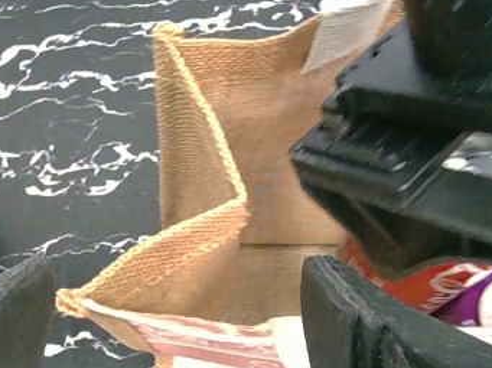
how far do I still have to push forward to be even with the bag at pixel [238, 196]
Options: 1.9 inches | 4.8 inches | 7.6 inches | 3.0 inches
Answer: 1.9 inches
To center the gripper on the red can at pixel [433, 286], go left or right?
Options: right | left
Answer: right
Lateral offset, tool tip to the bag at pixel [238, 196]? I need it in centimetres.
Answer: right 2.0 centimetres
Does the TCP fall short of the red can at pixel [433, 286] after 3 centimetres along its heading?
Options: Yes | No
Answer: Yes
